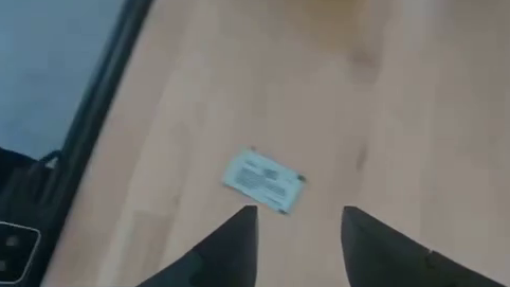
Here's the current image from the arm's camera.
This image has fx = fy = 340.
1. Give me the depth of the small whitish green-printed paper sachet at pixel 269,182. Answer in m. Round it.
0.27m
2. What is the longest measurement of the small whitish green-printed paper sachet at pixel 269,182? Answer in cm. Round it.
6cm
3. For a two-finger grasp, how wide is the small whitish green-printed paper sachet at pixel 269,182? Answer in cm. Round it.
3cm
